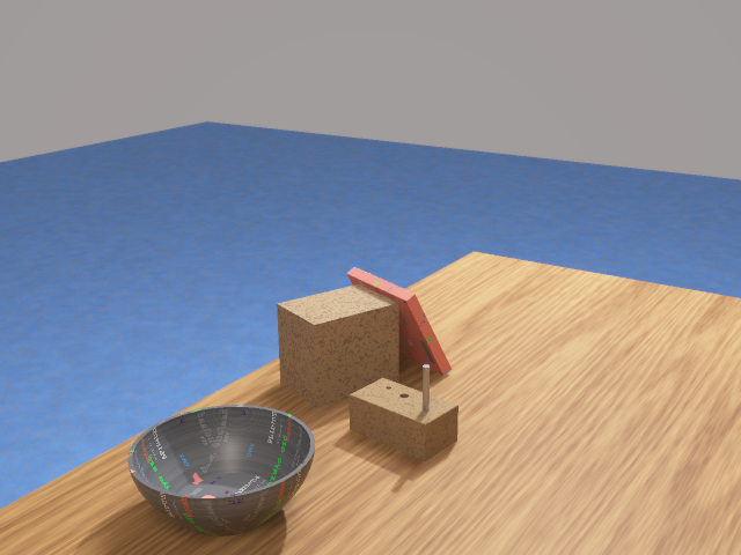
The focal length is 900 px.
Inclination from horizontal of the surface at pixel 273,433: 66 deg
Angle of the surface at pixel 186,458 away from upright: 36 deg
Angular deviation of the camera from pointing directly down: 71 deg
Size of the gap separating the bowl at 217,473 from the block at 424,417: 7.5 cm
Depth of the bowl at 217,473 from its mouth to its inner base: 4.0 cm
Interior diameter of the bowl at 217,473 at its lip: 11.4 cm
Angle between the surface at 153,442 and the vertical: 15 deg
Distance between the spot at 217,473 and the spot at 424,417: 15.2 cm
